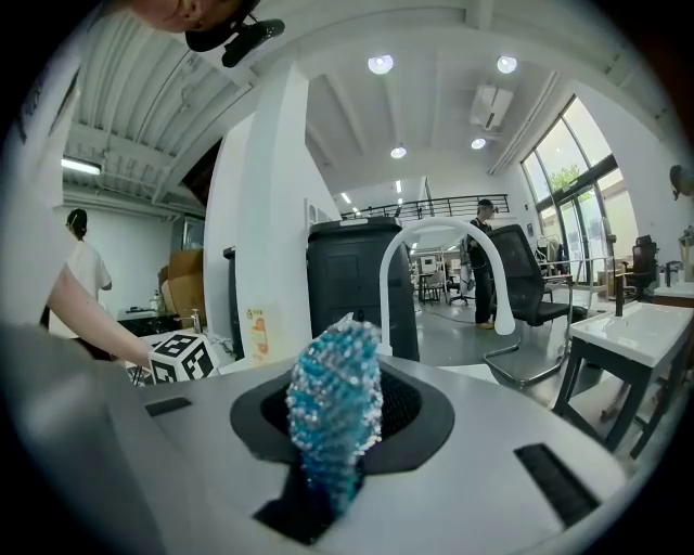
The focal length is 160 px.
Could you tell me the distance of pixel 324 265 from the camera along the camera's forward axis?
0.81 meters

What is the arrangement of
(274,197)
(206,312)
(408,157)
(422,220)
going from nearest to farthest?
(422,220) → (274,197) → (206,312) → (408,157)

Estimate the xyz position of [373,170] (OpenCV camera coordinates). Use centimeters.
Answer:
(95.7, -376.1, 524.8)

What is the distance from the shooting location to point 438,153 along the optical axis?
4.30 m

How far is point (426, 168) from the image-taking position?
15.113ft

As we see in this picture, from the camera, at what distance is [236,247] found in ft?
1.96

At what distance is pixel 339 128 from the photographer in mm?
4136

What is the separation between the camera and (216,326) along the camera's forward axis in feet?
3.58

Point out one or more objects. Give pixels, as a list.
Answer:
- blue beaded scrubber [331,381]

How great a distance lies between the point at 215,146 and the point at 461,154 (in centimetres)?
652.3

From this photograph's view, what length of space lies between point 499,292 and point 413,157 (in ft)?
20.75

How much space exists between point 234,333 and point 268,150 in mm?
1198

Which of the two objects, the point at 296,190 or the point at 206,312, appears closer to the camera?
the point at 296,190

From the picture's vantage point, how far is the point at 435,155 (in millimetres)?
4362

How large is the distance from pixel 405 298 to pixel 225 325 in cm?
138.3

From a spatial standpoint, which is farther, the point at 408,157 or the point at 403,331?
the point at 408,157

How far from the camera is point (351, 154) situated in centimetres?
512.5

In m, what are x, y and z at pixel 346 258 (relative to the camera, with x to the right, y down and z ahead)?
(-0.002, -0.082, 0.788)
